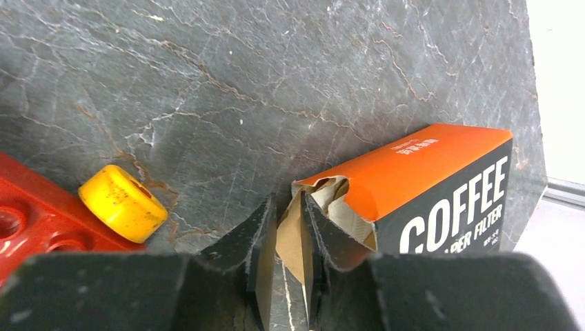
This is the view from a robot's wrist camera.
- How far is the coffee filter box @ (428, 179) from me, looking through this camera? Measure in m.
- 0.136 meters
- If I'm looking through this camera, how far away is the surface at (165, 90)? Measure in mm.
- 112 millimeters
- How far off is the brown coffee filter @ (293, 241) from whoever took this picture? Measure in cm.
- 15.3 centimeters
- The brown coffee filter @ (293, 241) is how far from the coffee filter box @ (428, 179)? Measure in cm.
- 7.2 centimeters
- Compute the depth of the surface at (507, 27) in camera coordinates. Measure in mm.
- 251 millimeters
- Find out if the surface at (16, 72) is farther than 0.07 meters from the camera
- yes
